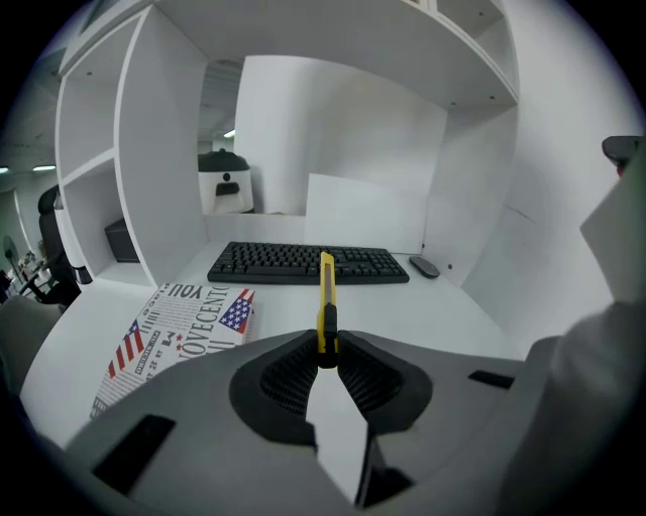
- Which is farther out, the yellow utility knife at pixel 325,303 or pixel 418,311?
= pixel 418,311
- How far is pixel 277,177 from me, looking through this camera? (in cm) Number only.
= 97.1
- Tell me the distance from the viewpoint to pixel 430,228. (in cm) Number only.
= 44.3
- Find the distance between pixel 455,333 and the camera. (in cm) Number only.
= 21.0
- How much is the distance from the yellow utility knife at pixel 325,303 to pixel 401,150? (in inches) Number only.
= 25.0
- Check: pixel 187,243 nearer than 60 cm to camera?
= yes
